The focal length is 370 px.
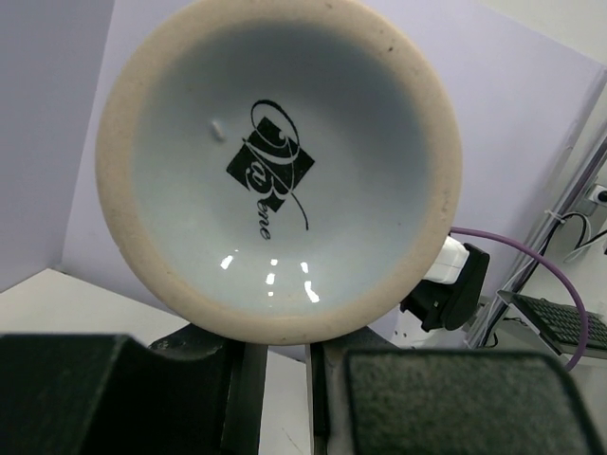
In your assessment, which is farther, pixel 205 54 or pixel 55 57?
pixel 55 57

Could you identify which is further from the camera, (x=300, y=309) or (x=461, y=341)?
(x=461, y=341)

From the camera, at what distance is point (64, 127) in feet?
2.41

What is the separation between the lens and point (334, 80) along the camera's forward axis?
6.6 cm

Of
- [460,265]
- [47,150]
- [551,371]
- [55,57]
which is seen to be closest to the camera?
[551,371]

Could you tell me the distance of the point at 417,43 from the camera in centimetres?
74.4

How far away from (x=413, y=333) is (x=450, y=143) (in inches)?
23.18

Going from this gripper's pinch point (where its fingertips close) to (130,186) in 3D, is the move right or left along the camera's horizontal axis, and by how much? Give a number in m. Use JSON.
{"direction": "left", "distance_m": 0.025}

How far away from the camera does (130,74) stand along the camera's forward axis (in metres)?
0.06

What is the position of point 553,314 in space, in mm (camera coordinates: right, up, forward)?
(519, -174, 758)

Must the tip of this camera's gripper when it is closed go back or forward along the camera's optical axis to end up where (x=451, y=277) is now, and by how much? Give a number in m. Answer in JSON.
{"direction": "forward", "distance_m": 0.327}

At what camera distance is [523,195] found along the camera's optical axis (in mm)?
826

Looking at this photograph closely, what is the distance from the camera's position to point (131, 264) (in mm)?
71

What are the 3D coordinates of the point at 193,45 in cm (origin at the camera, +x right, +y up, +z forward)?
(-1.8, 3.0, 6.1)

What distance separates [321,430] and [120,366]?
42 millimetres

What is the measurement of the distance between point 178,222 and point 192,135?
0.055 ft

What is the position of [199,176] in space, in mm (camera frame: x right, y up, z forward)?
(-20, 10, 72)

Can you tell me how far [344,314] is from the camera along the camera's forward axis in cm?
7.5

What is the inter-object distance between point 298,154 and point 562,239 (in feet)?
3.03

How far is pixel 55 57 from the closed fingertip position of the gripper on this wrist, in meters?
0.73

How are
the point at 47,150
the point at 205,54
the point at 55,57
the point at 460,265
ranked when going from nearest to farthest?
the point at 205,54 → the point at 460,265 → the point at 55,57 → the point at 47,150

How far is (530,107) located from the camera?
77.4 centimetres

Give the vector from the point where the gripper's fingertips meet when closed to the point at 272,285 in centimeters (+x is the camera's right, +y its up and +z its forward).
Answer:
(0.0, 0.6, -7.3)

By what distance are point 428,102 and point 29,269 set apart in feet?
3.14

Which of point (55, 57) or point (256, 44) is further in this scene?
point (55, 57)

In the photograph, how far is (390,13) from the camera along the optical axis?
0.73 m

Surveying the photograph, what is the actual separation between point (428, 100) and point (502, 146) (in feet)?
2.81
